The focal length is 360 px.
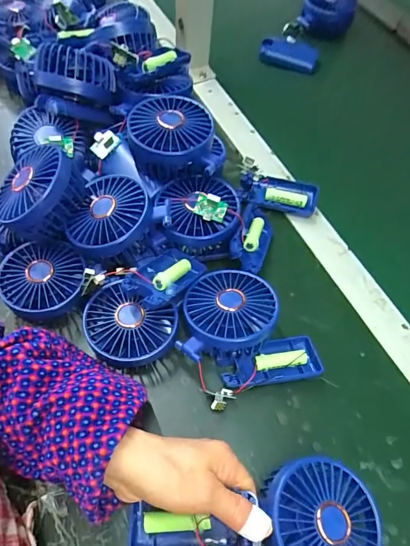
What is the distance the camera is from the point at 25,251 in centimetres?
36.6

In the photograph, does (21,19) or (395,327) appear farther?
(21,19)

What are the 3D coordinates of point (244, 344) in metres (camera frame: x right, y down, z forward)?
(0.033, 0.066, 0.314)

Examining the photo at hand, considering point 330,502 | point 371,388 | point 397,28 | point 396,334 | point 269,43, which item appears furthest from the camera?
point 397,28

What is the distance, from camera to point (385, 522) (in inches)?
11.00

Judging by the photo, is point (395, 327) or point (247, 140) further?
point (247, 140)

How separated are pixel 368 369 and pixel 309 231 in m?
0.180

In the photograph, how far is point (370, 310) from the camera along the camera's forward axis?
15.70 inches

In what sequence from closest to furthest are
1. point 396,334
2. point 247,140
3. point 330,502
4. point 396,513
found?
point 330,502 < point 396,513 < point 396,334 < point 247,140

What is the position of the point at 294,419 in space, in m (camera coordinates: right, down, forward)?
(0.082, 0.140, 0.325)

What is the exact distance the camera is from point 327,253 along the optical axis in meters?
0.441

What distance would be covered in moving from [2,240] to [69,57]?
7.97 inches

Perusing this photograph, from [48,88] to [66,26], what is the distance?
124 millimetres

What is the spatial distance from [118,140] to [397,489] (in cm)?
43.4

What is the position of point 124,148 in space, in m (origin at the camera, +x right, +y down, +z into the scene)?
(-0.090, -0.129, 0.424)

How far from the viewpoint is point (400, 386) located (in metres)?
0.351

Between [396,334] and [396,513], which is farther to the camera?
[396,334]

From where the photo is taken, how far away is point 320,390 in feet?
1.125

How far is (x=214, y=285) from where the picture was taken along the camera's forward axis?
360 millimetres

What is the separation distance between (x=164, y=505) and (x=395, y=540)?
20.1 cm

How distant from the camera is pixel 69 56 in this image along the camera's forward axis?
16.27 inches

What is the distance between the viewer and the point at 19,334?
280 mm

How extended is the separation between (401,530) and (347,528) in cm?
8.1
